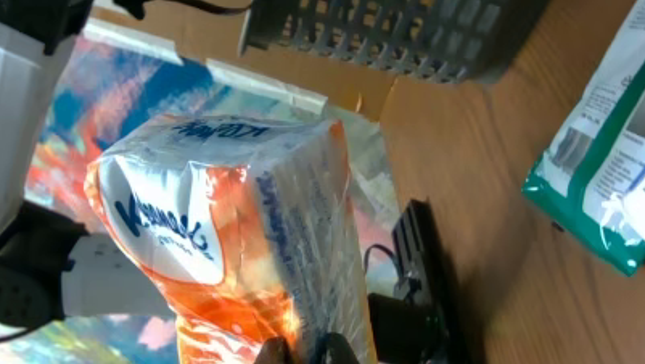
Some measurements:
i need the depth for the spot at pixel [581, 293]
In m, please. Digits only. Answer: 0.371
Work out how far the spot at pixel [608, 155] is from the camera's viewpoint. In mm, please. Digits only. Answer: 359
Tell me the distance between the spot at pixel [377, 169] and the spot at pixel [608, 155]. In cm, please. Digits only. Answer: 72.5
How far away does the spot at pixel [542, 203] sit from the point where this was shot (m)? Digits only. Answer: 0.417
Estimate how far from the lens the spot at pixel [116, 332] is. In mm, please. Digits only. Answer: 1411
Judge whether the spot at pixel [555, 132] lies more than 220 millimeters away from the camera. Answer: yes
